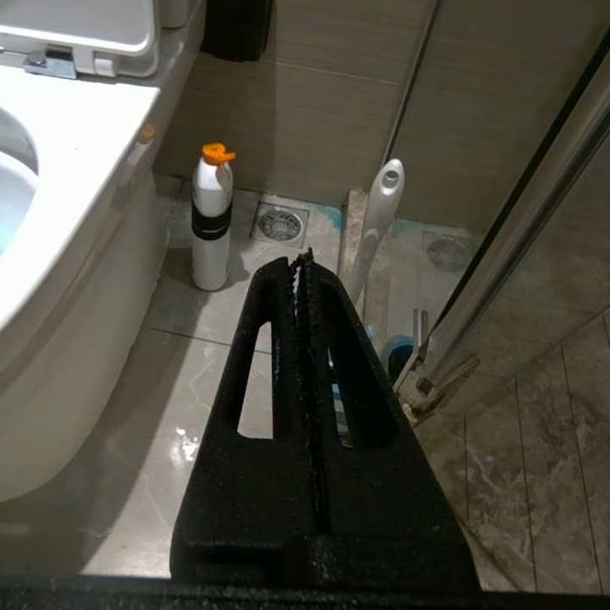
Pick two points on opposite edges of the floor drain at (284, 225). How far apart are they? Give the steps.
Actual span ~ 9.6 cm
Opposite edges: (255, 220), (304, 229)
Span in pixels = sqrt((304 - 255)**2 + (229 - 220)**2) = 50 px
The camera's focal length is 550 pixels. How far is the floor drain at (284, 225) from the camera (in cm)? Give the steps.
Distance from the camera = focal length * actual span / span in pixels = 550 * 9.6 / 50 = 105.6 cm
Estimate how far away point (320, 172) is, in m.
1.031
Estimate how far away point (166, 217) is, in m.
1.045
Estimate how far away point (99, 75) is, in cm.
58.5
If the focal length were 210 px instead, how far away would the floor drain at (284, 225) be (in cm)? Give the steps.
Distance from the camera = focal length * actual span / span in pixels = 210 * 9.6 / 50 = 40.3 cm
